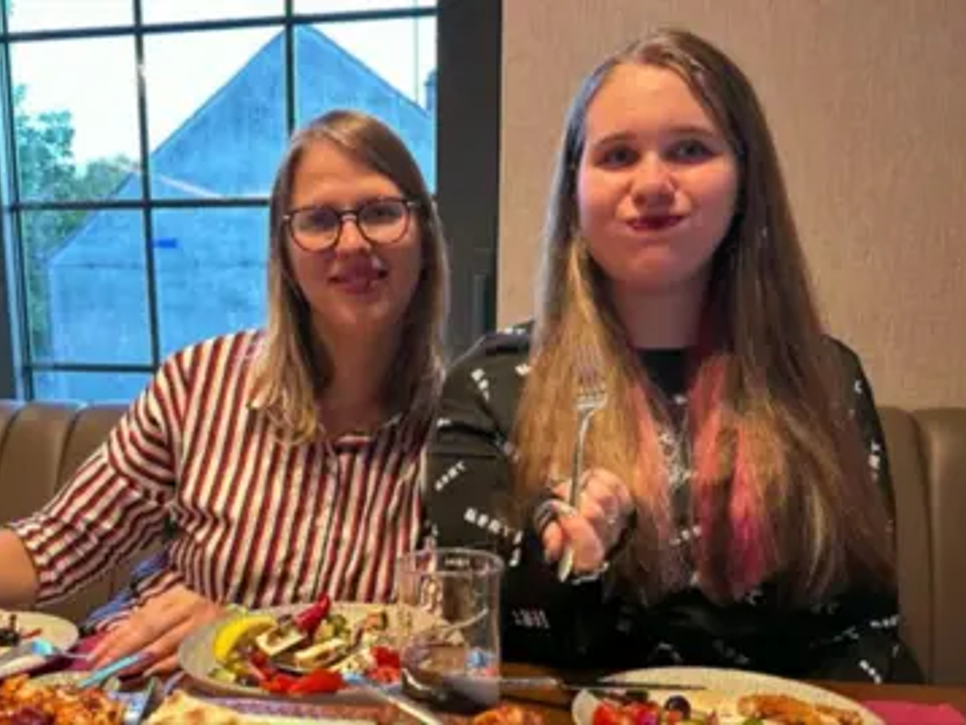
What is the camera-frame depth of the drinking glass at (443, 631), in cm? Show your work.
Edge pixels: (450, 547), (445, 710)
Physical size across the line of sight ≈ 15.0 cm
Apparent size = √((450 − 445)² + (710 − 547)²) = 163 px
Focal length ≈ 1010 px
Distance = focal length × physical size / apparent size = 1010 × 15.0 / 163 = 92.9 cm
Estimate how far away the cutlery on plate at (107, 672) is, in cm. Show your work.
Edge pixels: (79, 687), (143, 652)
Physical size across the line of sight ≈ 7.3 cm
Apparent size = √((143 − 79)² + (687 − 652)²) = 73 px
Distance = focal length × physical size / apparent size = 1010 × 7.3 / 73 = 101.0 cm
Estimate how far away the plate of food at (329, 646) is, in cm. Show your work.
Edge pixels: (177, 656), (395, 637)
Physical size across the line of sight ≈ 22.9 cm
Apparent size = √((395 − 177)² + (656 − 637)²) = 219 px
Distance = focal length × physical size / apparent size = 1010 × 22.9 / 219 = 105.6 cm
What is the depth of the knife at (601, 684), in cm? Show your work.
Edge pixels: (497, 684), (702, 685)
Physical size across the line of sight ≈ 19.9 cm
Apparent size = √((702 − 497)² + (685 − 684)²) = 205 px
Distance = focal length × physical size / apparent size = 1010 × 19.9 / 205 = 98.0 cm
